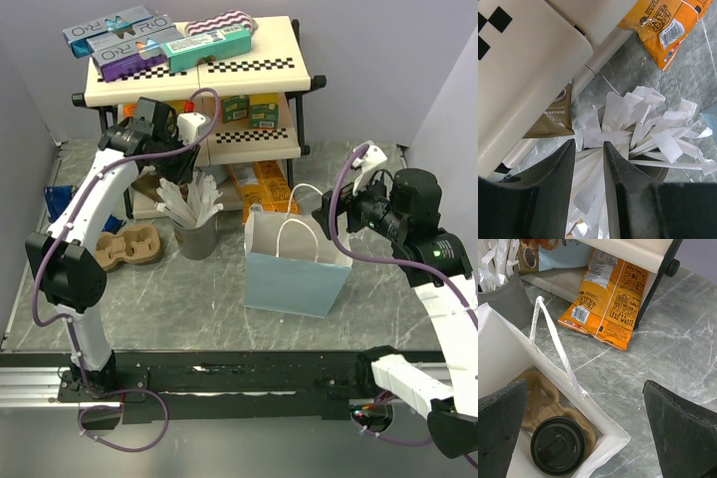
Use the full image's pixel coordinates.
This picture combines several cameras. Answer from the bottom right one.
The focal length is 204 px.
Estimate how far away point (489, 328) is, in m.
0.251
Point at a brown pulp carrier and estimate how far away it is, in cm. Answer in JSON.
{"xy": [540, 396], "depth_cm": 45.7}
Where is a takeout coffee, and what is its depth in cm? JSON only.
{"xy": [558, 445], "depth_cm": 31.2}
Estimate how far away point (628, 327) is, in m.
0.473
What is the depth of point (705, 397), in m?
0.477
